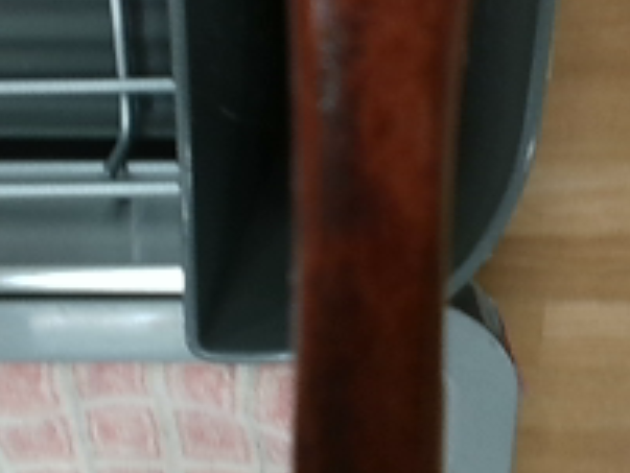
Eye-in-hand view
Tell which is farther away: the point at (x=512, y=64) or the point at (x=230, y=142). point at (x=230, y=142)
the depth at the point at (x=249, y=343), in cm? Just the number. 16.5
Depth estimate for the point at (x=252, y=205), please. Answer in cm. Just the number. 19.7
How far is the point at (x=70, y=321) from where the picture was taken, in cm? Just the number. 20.2
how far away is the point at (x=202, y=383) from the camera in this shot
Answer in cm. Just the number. 22.5
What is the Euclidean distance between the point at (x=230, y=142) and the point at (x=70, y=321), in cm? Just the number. 5.8
